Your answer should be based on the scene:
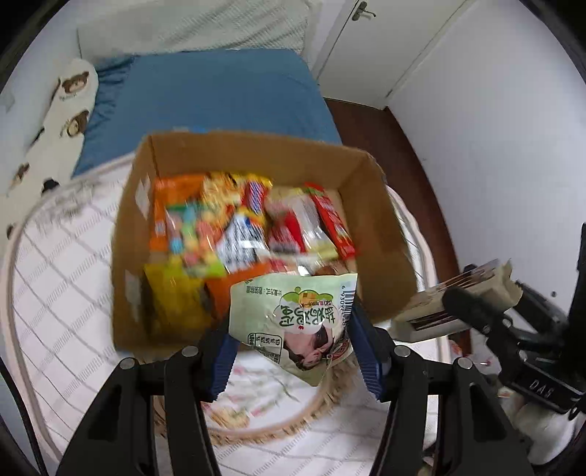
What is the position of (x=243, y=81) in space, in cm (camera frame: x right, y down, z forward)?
(-26.3, -83.1, 87.3)

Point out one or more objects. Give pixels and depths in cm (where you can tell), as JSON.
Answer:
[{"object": "white quilted cover", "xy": [59, 278]}, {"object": "cardboard box", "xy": [136, 234], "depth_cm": 21.4}, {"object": "teddy-bear print pillow", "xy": [70, 106]}, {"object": "pale green snack packet", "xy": [293, 322], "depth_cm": 9.5}, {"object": "blue sheet", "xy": [220, 95], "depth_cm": 81.0}]

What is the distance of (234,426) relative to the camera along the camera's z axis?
23.0cm

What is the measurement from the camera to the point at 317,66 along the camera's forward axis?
135.4 cm

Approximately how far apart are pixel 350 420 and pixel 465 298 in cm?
31.1

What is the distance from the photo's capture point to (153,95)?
71.3 centimetres

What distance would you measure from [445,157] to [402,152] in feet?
1.451

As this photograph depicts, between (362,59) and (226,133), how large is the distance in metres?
1.886

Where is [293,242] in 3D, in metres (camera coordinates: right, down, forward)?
(-0.003, -0.008, 0.288)

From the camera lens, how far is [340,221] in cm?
36.3

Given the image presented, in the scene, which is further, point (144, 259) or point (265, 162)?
point (265, 162)

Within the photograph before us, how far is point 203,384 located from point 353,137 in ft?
6.280

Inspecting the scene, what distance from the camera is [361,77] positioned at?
1.519 metres

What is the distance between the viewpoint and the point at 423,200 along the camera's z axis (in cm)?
169.8

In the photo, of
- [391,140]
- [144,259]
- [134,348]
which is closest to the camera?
[134,348]

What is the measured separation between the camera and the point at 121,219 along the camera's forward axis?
0.175 m

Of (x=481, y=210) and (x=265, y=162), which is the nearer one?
(x=265, y=162)

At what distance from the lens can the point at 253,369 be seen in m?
0.260
